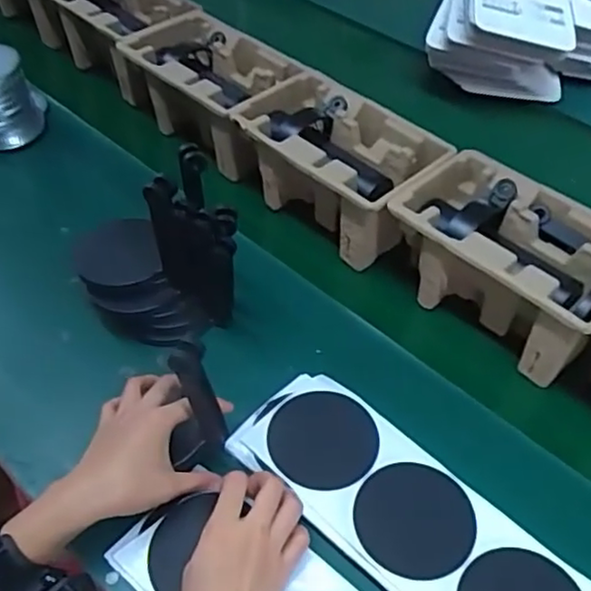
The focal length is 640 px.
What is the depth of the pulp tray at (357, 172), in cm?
74.5
